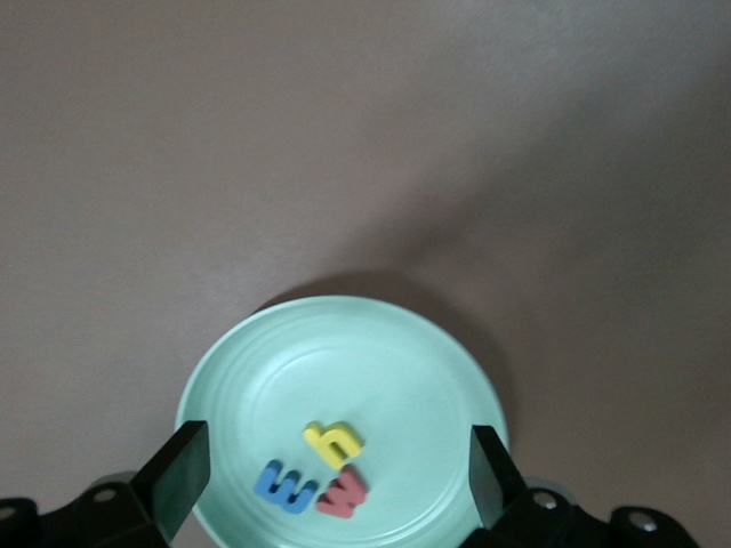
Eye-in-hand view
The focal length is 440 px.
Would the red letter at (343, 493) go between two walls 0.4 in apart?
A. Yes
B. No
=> B
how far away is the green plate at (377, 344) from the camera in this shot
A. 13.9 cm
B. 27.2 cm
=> B
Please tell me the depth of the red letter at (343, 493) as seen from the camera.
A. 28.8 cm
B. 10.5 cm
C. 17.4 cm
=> A
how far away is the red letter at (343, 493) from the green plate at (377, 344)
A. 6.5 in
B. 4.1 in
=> B
